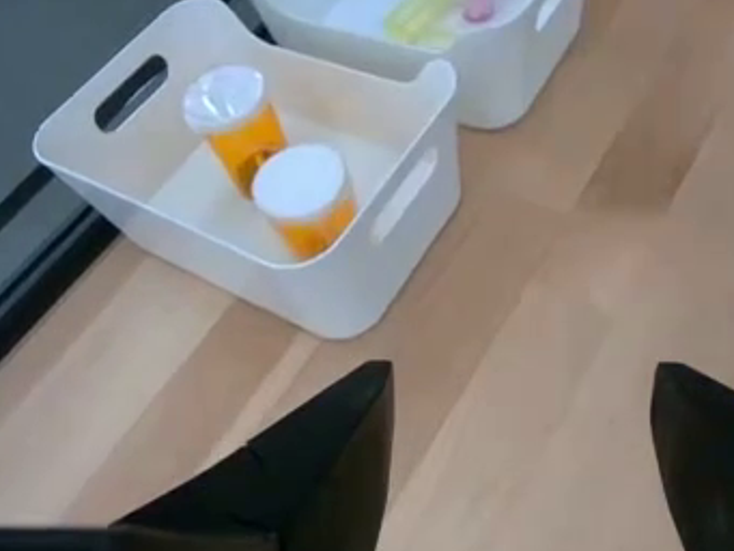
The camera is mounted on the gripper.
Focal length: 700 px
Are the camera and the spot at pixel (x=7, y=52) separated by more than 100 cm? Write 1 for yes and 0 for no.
1
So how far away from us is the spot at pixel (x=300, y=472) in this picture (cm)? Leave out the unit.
7.2
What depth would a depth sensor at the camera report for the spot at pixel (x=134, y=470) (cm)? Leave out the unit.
35.6
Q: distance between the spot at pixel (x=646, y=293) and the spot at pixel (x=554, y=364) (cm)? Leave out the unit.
6.2
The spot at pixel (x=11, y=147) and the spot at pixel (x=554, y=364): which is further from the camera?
spot at pixel (x=11, y=147)
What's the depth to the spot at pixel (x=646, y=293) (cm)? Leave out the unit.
34.0
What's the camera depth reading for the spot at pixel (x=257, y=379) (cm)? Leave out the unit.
36.8
